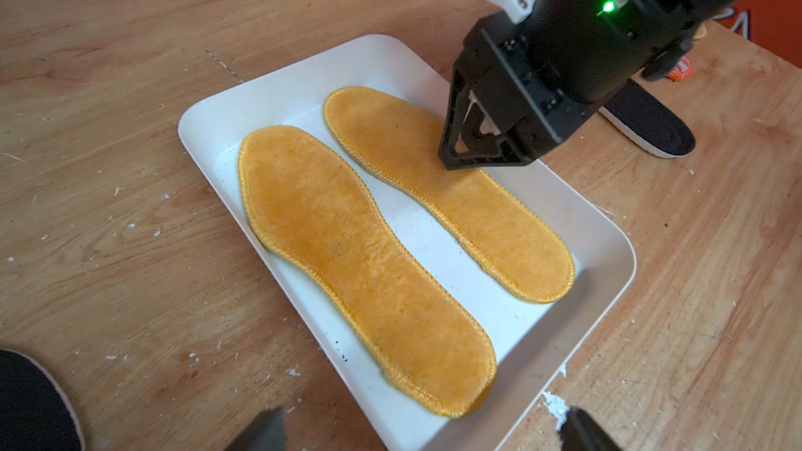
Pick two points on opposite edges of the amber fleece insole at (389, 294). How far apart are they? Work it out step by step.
Actual size ~ 23.6 cm
Edges: (245, 138), (484, 397)
Size in the image = sqrt((484 - 245)**2 + (397 - 138)**2) = 352 px
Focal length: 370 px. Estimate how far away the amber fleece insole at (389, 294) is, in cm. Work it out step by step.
Distance = focal length * actual size / size in the image = 370 * 23.6 / 352 = 24.8 cm
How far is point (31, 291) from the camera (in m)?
0.22
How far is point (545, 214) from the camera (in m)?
0.28
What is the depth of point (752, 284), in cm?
28.5
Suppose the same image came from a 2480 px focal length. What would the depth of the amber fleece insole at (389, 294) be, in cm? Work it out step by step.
Distance = focal length * actual size / size in the image = 2480 * 23.6 / 352 = 166.3 cm
